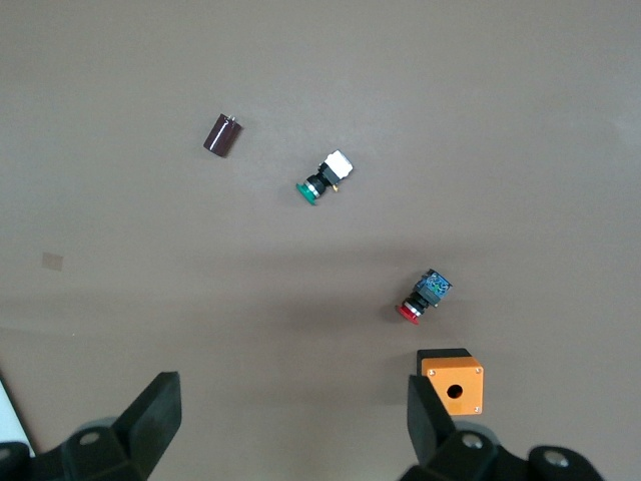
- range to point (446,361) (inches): 21.7
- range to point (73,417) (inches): 24.0
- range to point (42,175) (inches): 21.8
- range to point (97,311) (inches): 23.0
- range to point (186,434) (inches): 24.1
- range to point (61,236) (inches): 22.3
